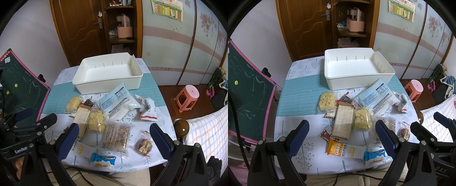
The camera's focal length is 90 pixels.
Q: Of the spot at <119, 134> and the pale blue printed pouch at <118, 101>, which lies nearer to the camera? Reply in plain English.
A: Going with the spot at <119, 134>.
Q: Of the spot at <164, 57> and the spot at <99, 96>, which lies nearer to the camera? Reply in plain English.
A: Going with the spot at <99, 96>.
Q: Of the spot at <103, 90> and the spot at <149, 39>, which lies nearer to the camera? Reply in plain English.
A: Going with the spot at <103, 90>.
